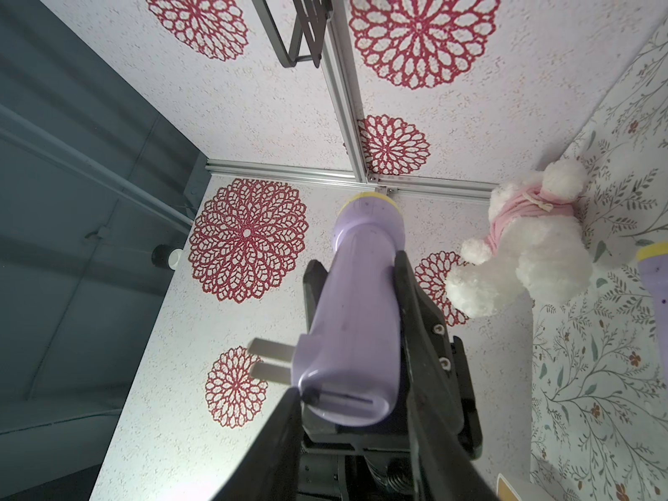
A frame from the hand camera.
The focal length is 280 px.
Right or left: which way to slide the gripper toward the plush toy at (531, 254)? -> Right.
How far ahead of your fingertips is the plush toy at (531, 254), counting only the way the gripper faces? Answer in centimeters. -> ~23.5 centimeters.
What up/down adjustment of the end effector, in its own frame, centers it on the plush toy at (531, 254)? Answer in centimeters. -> 7.1 centimeters down.
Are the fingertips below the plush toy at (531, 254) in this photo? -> Yes.
